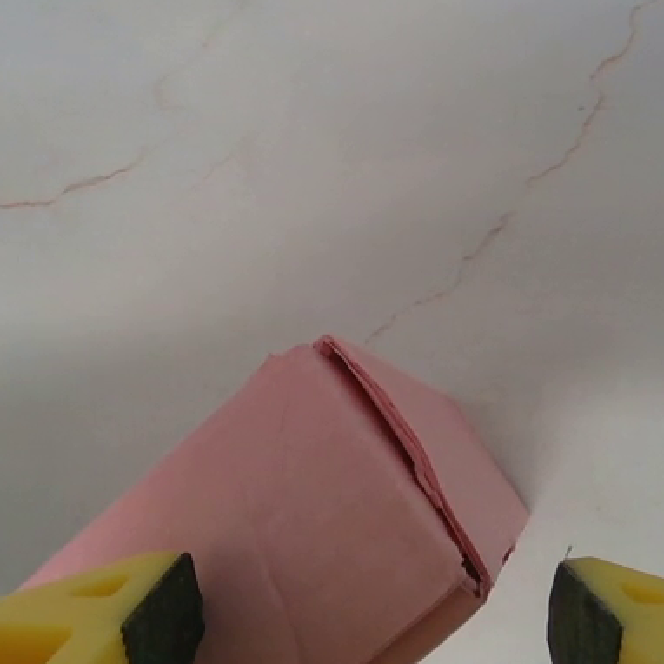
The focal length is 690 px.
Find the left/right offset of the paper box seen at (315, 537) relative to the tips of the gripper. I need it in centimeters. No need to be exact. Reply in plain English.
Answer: Best guess: 1 centimetre left.
